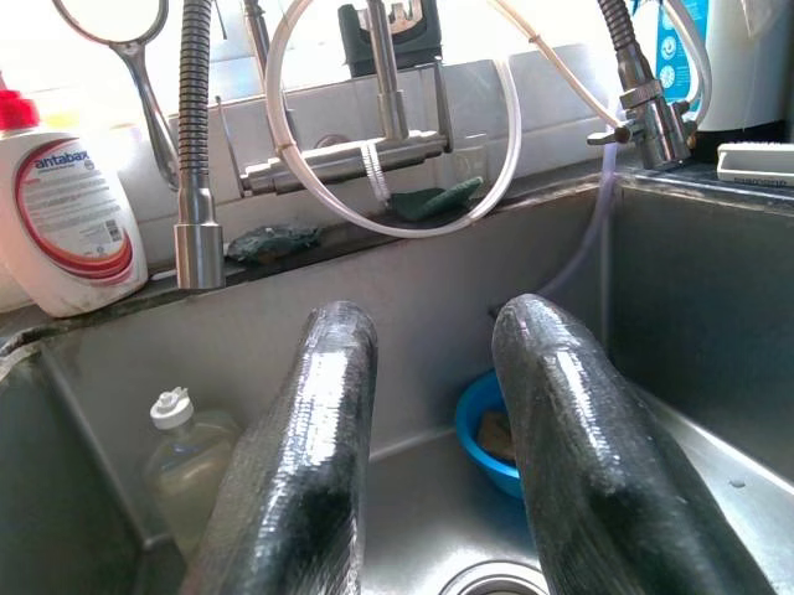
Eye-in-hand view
the red label near (70, 211) width estimate:
67 mm
the red label near (70, 211) distance from viewpoint:
351 mm
